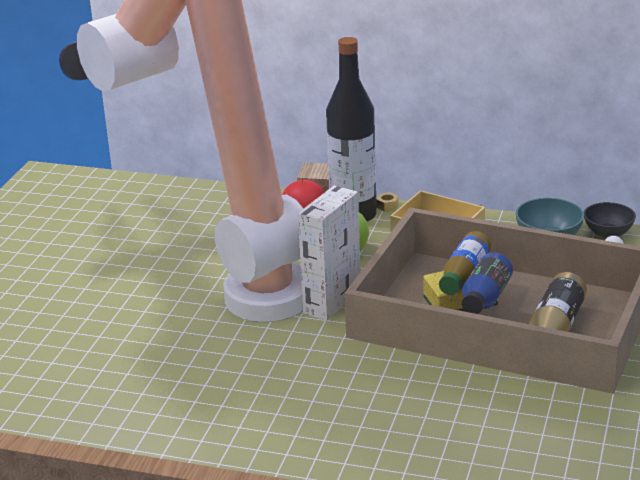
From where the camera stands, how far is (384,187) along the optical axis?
270.5 centimetres

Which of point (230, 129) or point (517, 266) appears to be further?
point (517, 266)

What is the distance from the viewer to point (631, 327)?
1874 millimetres

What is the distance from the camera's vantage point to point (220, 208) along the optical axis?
91.00 inches

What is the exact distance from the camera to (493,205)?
2.656 metres

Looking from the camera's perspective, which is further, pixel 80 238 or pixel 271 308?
pixel 80 238

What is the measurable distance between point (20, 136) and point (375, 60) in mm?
1795

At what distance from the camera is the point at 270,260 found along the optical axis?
1.965 metres

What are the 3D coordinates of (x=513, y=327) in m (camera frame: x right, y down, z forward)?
(0.256, 0.116, 1.842)

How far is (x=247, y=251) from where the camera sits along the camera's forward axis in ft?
6.405

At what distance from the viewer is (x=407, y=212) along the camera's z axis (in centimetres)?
212.0

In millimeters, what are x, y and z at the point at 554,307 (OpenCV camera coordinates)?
(321, 93, 1911)

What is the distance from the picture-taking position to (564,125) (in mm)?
2532

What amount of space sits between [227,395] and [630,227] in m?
0.712

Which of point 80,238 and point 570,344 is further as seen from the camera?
point 80,238

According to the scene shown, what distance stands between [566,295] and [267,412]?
0.452 meters

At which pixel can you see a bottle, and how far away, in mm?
(352, 132), 2165 mm

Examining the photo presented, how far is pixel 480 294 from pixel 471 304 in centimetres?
1.8
